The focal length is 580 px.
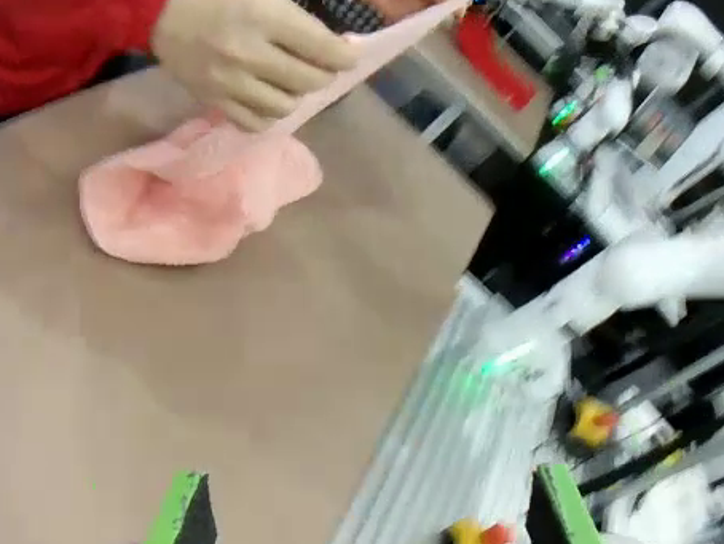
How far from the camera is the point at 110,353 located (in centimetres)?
53.4

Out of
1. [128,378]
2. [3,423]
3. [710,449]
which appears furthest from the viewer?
[710,449]

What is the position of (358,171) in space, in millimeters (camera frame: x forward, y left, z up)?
(990, 7, 174)

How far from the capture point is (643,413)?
130.0 cm

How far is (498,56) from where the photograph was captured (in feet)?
8.202

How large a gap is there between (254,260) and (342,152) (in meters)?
0.352

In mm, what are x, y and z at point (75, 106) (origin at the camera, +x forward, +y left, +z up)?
(679, 375, 224)

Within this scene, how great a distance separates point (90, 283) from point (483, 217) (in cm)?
83.7

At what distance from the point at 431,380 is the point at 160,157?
615 millimetres

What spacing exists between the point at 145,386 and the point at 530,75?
2702 mm

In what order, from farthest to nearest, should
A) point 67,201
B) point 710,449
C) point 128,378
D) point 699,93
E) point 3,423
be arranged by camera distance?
point 699,93 → point 710,449 → point 67,201 → point 128,378 → point 3,423

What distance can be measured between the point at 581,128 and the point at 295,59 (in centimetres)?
187.9

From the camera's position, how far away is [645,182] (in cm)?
291.2

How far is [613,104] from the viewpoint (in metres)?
1.838

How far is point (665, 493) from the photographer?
1.192 m

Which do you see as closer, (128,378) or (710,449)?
(128,378)

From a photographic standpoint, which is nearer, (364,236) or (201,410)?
(201,410)

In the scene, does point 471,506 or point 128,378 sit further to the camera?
point 471,506

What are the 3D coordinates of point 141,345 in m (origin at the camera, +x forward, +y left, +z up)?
(0.561, 0.227, -0.072)

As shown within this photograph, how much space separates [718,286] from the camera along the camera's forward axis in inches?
34.98

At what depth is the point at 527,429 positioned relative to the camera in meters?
1.089

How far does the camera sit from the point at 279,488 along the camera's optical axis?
56.0cm

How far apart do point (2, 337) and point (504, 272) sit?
2417 mm
